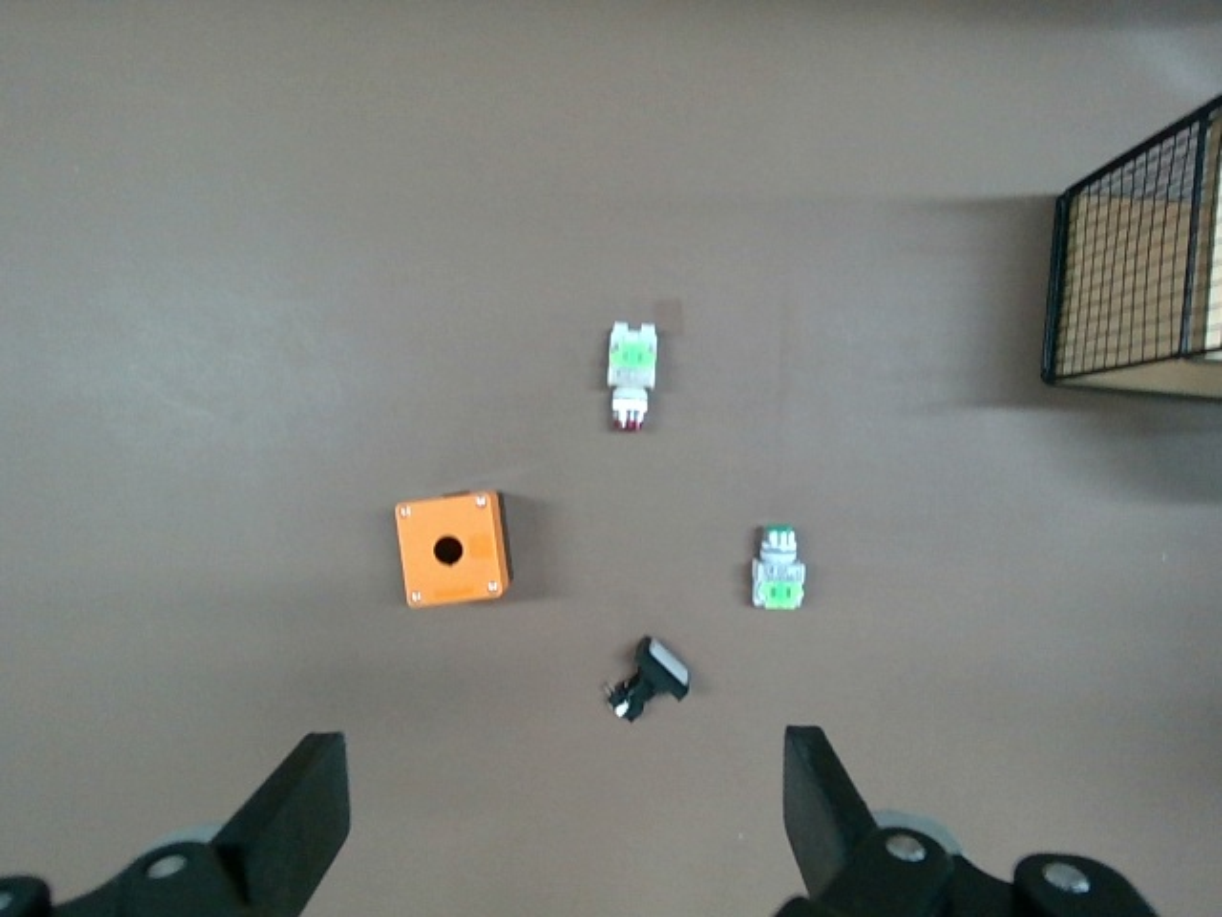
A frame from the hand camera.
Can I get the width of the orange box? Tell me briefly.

About 0.077 metres, judging by the image.

